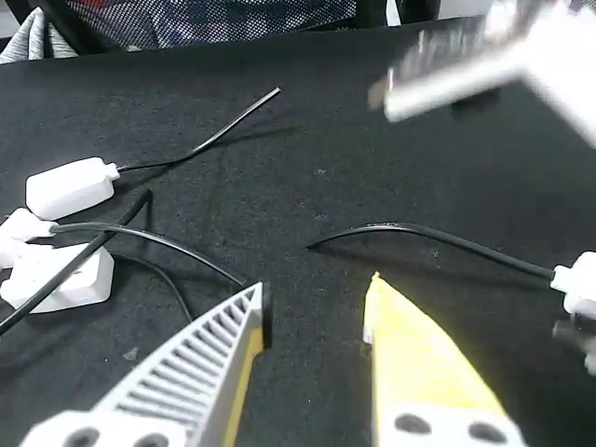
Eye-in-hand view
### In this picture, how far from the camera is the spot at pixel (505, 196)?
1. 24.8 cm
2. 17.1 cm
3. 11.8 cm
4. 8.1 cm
1

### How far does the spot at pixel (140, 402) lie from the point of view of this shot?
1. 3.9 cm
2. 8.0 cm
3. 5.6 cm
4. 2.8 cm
2

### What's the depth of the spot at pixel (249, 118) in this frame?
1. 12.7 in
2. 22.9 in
1

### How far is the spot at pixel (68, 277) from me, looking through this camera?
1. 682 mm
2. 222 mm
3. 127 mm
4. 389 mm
2

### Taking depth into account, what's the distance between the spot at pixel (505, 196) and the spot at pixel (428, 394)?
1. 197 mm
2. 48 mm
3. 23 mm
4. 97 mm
1

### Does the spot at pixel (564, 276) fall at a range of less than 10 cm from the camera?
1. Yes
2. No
2

